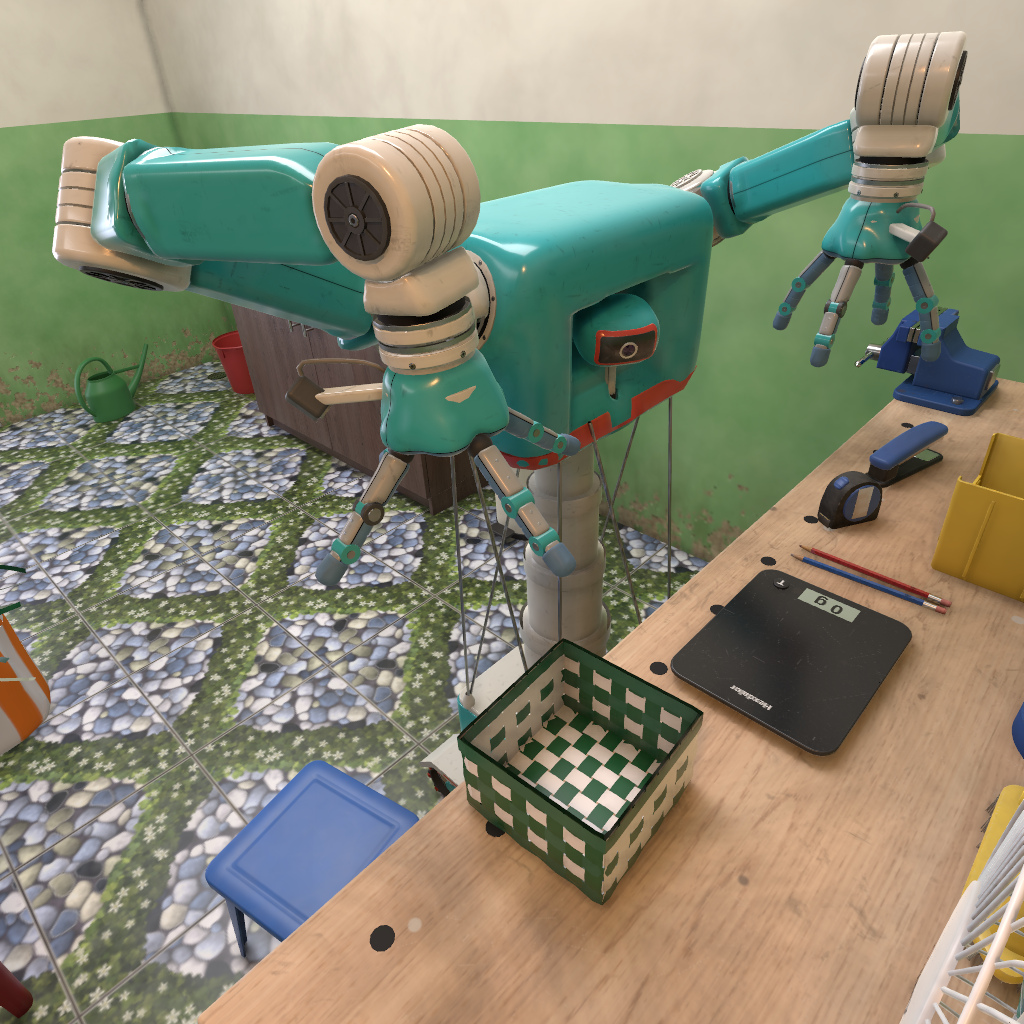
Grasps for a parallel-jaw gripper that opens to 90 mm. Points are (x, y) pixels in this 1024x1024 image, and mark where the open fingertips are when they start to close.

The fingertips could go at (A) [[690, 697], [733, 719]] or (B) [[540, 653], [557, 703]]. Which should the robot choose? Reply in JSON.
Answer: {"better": "B", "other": "misses"}

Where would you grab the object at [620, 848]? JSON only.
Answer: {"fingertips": [[632, 777], [684, 809]]}

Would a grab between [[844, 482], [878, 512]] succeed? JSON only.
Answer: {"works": true}

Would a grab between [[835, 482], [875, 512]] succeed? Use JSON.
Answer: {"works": true}

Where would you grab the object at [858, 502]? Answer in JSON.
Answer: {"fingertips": [[816, 487], [889, 505]]}

